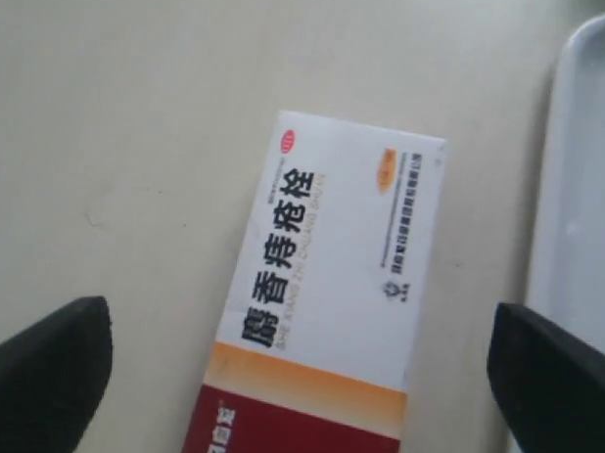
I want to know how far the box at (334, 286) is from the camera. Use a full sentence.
Relative to the camera, the box at (334, 286) sits at a depth of 5.4 inches.

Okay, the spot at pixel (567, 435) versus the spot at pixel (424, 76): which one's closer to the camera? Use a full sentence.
Of the spot at pixel (424, 76) and the spot at pixel (567, 435), the one nearer the lens is the spot at pixel (567, 435).

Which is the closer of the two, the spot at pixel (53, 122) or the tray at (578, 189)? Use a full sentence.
Looking at the spot at pixel (53, 122) and the tray at (578, 189), the camera sits closer to the tray at (578, 189).

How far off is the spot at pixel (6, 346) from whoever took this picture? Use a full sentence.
The spot at pixel (6, 346) lies at roughly 3.5 inches from the camera.

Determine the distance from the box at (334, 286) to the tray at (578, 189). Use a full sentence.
A straight line from the box at (334, 286) to the tray at (578, 189) would be 4.1 inches long.

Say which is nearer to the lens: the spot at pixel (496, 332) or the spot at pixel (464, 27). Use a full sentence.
Between the spot at pixel (496, 332) and the spot at pixel (464, 27), the one that comes first in depth is the spot at pixel (496, 332).

